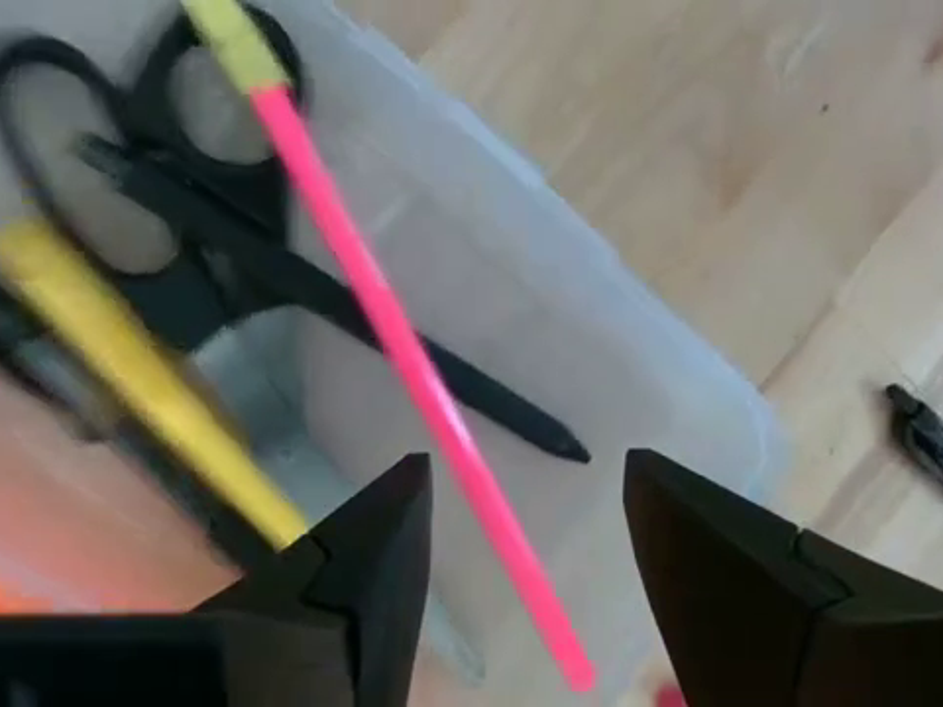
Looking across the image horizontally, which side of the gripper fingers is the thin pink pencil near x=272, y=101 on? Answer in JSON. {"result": "left"}
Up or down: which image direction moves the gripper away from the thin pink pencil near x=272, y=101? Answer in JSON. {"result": "down"}
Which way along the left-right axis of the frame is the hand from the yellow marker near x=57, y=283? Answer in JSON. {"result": "right"}
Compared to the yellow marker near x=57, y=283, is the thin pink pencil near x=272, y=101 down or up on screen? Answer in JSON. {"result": "up"}
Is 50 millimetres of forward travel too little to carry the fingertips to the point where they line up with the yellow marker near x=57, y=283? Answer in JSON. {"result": false}
